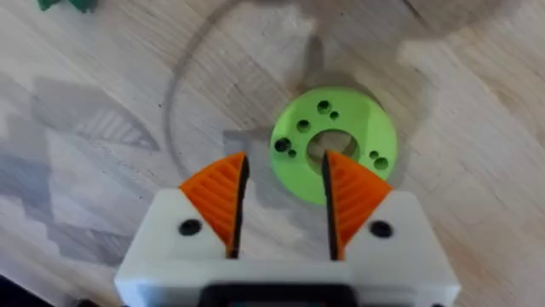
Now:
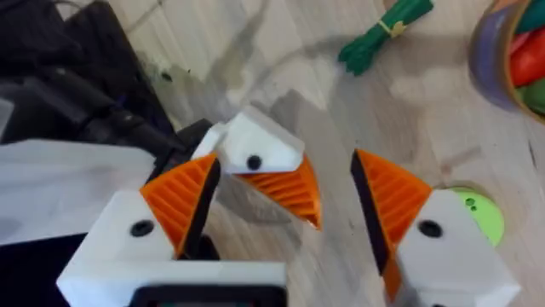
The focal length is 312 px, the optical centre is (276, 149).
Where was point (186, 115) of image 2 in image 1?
out of view
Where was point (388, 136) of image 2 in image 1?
[192, 76]
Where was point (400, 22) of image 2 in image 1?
out of view
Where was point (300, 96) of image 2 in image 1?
[50, 79]
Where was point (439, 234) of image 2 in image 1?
on the gripper
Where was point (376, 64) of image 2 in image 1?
out of view
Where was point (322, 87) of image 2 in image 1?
[65, 51]
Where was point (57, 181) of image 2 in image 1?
out of view
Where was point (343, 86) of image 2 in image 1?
[89, 35]
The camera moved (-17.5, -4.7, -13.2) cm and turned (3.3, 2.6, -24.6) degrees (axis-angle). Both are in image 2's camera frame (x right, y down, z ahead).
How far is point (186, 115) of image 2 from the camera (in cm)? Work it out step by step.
Match in image 1: out of view, so can't triangulate
Depth ≈ 40.3 cm
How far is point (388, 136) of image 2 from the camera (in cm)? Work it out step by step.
Match in image 1: (192, 76)
Lens distortion: small
With the camera's turn undone = (192, 76) rotated by (-3.3, -2.6, 24.6) degrees = (213, 62)
Disparity in x = 213 - 388 = -175 px
Pixels from centre = 213 - 276 = -63 px
Depth = (focal length * move right - pixels from centre * move ahead) / disparity = (312 * (-17.5) - (-63) * (-13.2)) / (-175) = (-5460 - 831.6) / (-175) = -6291.6 / (-175) = 36.0 cm
